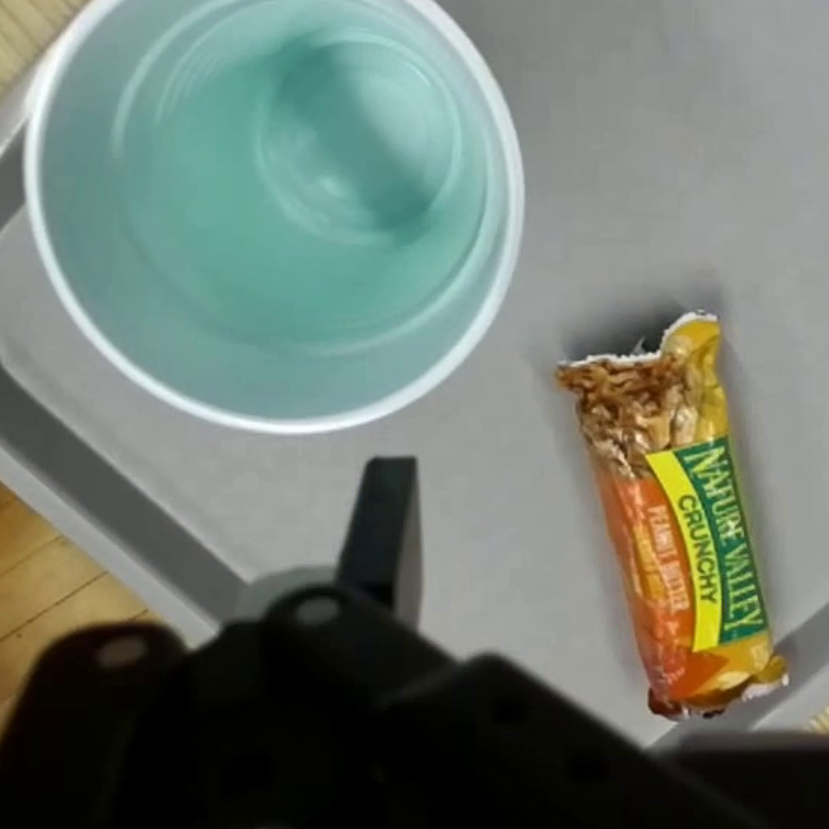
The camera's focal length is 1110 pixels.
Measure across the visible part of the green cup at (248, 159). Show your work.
Actual size ~ 9.2 cm
Edges: (92, 3), (456, 366)
Size in pixels = sqrt((456 - 92)**2 + (366 - 3)**2) = 514 px
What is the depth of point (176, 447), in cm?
34.8
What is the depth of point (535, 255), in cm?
32.9
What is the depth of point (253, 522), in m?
0.355
